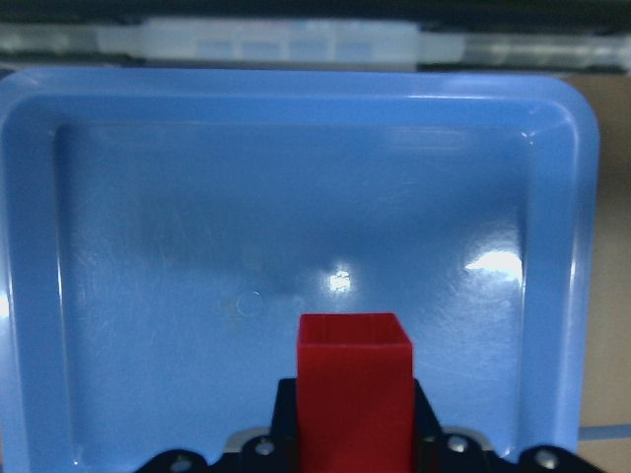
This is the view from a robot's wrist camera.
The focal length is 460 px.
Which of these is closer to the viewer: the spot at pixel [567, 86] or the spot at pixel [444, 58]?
spot at pixel [444, 58]
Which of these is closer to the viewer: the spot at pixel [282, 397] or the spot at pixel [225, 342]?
spot at pixel [282, 397]
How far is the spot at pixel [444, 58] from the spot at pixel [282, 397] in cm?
10.7
